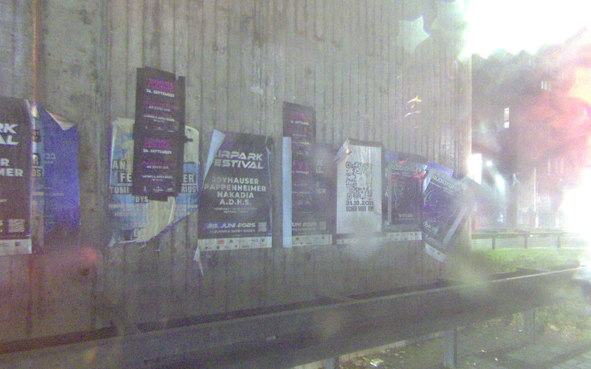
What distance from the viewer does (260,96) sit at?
299 centimetres

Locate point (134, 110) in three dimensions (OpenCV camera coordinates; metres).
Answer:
(-1.02, -0.45, 2.43)

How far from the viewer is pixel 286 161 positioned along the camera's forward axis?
307cm

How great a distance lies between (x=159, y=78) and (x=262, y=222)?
4.02 feet

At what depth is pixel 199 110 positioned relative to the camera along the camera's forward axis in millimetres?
2700

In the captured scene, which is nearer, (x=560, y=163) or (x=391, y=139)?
(x=391, y=139)

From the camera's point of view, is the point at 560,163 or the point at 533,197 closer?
the point at 533,197

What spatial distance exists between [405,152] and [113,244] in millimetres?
2789

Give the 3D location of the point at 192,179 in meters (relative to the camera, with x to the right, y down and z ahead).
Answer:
(-0.72, -0.03, 2.65)

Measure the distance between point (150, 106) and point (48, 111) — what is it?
1.90ft

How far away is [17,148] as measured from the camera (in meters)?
2.11

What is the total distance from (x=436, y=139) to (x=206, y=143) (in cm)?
261

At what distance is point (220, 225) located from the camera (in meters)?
2.76

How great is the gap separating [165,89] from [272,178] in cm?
100

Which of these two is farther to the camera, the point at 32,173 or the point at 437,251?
the point at 437,251

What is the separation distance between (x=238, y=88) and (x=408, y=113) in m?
1.92

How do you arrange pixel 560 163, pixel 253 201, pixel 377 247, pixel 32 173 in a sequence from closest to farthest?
1. pixel 32 173
2. pixel 253 201
3. pixel 377 247
4. pixel 560 163

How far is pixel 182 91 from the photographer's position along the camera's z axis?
8.67ft

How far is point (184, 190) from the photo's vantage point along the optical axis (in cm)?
262

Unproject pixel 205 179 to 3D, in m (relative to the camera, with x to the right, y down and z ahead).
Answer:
(-0.64, -0.04, 2.72)

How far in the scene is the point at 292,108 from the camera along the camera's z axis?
3.16 meters

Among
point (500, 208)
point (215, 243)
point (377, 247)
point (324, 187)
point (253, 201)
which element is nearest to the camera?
point (215, 243)

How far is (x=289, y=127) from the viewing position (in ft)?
10.3
